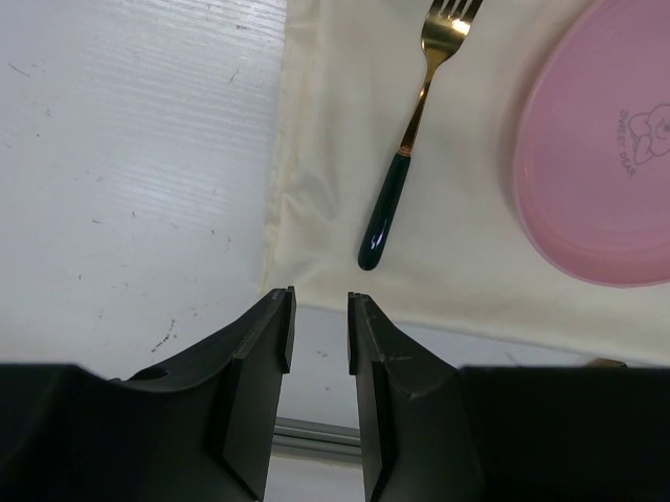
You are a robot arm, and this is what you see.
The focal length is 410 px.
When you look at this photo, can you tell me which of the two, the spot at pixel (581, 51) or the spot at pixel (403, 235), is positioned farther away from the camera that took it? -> spot at pixel (403, 235)
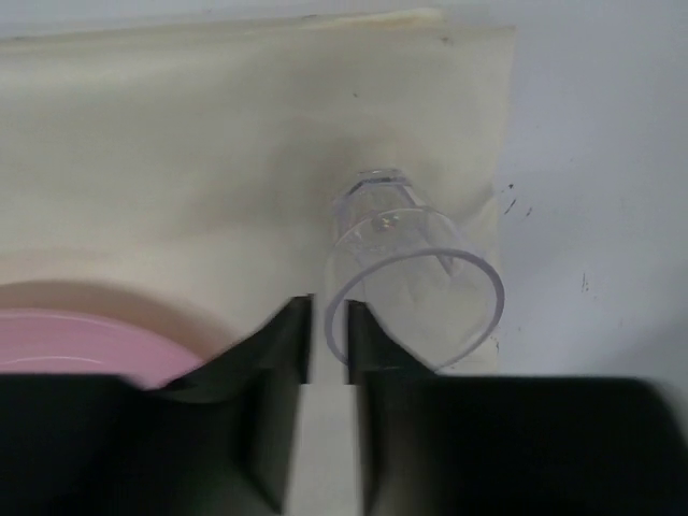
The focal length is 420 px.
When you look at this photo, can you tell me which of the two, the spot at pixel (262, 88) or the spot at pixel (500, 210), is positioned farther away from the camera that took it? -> spot at pixel (500, 210)
